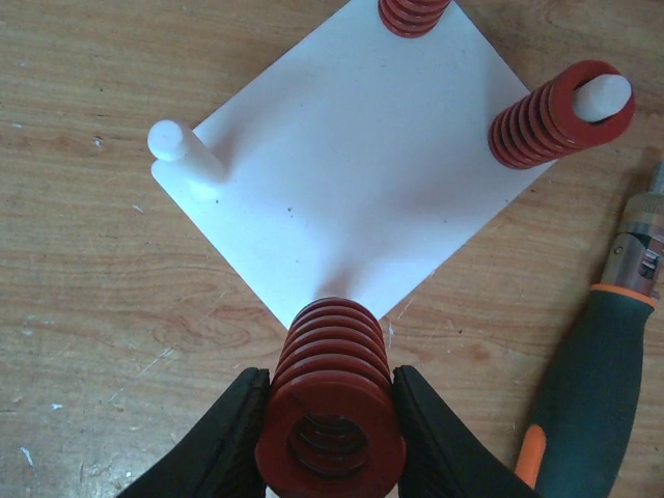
Looking through the camera, the spot at (553, 76) is about 20.7 cm away.
Measured from the camera, the spot at (277, 31) is 19.7 cm away.
The camera sees the spot at (610, 320) at a depth of 18.4 cm.
From where the picture was taken, the spot at (462, 54) is about 18.8 cm away.
A string stretched from the spot at (626, 209) to the spot at (610, 320) would measure 6.0 cm.
